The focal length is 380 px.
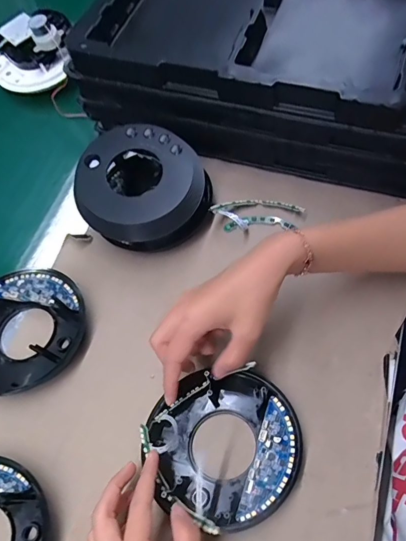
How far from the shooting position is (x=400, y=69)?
1.202 ft

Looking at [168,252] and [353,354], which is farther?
[168,252]

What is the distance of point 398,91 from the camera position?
0.350 m

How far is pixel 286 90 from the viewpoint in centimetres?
38.5

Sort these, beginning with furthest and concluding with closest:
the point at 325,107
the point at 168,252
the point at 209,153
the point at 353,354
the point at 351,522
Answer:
the point at 209,153 > the point at 168,252 > the point at 325,107 > the point at 353,354 > the point at 351,522

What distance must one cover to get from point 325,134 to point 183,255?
0.187 m

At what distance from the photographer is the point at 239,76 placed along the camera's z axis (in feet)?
1.277

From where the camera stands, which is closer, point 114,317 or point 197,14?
point 114,317

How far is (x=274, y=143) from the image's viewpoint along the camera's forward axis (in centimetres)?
43.0

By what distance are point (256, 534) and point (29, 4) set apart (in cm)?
107.8

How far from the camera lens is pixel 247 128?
42.9 centimetres

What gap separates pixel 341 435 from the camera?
0.968 feet

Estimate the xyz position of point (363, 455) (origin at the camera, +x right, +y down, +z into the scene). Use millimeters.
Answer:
(135, 157, 280)

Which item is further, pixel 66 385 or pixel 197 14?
pixel 197 14

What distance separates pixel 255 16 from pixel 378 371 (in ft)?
1.225

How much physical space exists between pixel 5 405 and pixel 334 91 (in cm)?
41.2

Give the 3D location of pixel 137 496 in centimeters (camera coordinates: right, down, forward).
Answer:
(-4.7, 16.4, 25.4)

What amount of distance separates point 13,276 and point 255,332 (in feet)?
0.882

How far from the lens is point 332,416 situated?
0.307 meters

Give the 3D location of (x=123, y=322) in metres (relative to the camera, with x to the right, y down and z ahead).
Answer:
(-0.076, 0.058, 0.385)

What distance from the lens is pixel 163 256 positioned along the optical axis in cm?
42.0

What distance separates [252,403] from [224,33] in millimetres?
385

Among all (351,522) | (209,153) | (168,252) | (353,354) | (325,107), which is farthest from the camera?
(209,153)
